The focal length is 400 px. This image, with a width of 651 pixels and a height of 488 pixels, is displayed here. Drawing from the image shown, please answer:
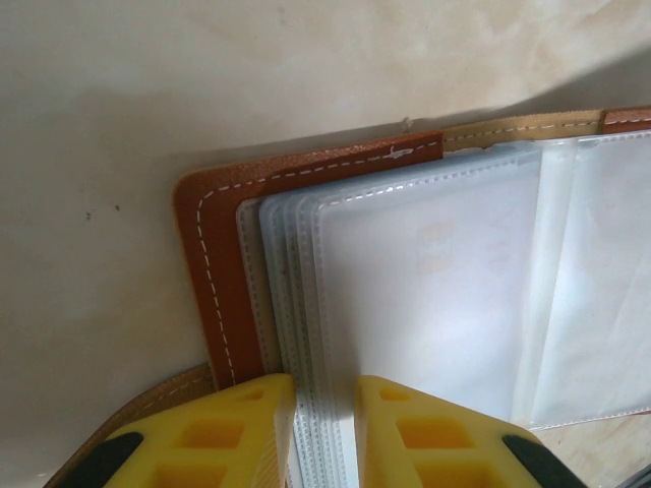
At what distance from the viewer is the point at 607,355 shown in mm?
124

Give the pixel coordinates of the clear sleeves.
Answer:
(427,286)

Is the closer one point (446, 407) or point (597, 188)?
point (446, 407)

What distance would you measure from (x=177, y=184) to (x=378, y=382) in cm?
5.6

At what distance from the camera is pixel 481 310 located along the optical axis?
98 mm

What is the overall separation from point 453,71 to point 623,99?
0.063 m

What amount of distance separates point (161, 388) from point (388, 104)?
75mm

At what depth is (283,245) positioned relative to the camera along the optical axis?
0.076 m

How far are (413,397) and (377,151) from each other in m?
0.049

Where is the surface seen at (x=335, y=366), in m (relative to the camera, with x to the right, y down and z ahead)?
(0.004, 0.026, 0.088)

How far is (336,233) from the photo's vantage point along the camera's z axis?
0.250 feet

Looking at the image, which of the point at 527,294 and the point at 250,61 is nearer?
the point at 250,61

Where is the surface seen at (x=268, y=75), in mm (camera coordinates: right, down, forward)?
(-9, -31, 71)

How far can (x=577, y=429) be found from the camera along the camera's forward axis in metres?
0.179

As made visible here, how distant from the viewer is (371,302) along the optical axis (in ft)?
0.279

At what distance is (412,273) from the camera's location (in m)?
0.086

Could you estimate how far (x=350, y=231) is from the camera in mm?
77
